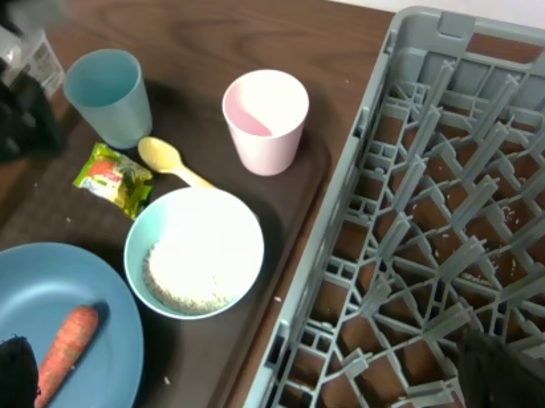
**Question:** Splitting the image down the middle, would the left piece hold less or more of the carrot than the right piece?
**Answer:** more

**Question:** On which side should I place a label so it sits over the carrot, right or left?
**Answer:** left

